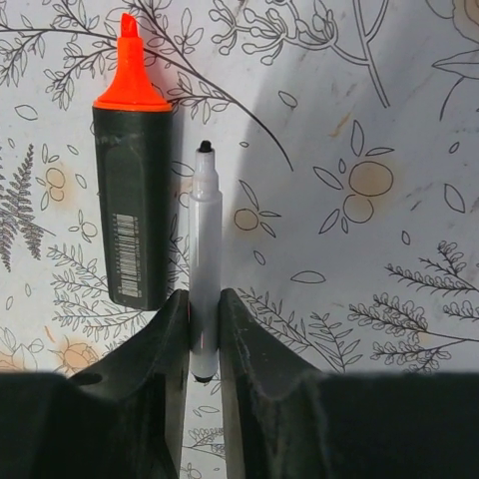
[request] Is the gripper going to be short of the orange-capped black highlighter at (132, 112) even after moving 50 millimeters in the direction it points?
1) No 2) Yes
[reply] 1
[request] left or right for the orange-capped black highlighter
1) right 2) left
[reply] 2
